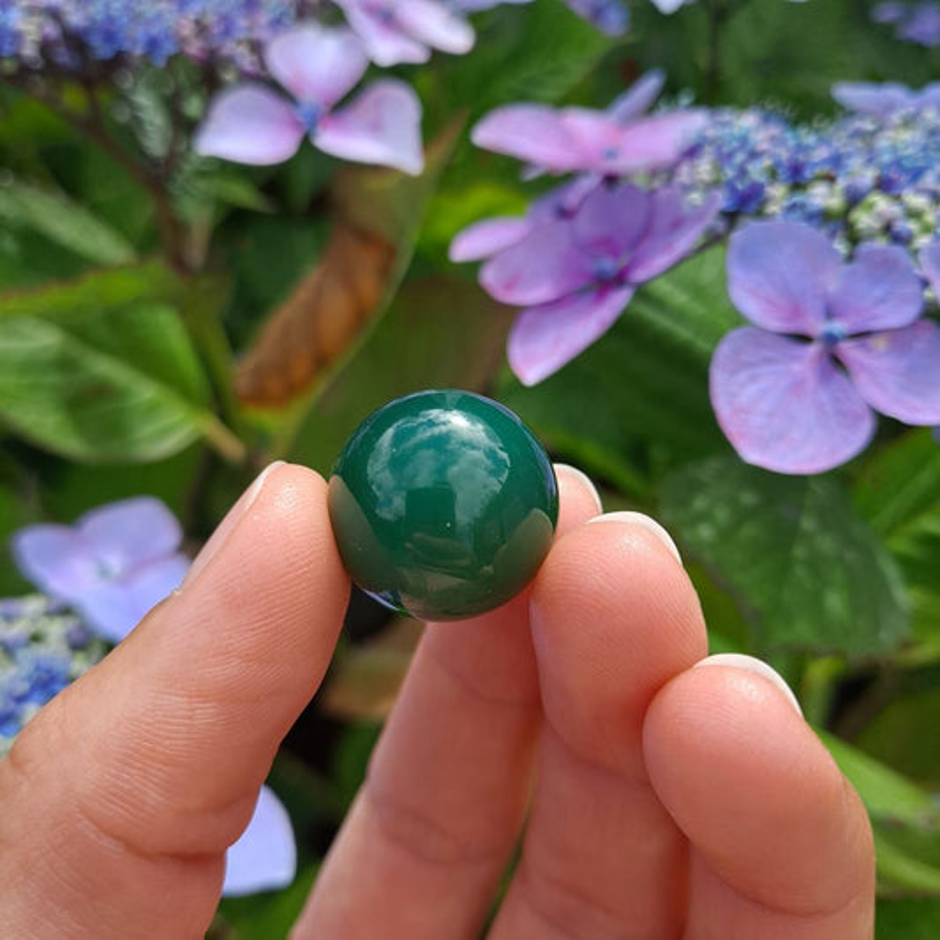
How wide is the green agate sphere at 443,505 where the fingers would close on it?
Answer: ~2.3 centimetres
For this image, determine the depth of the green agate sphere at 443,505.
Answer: ~17.4 centimetres
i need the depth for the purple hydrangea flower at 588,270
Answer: ~22.9 centimetres
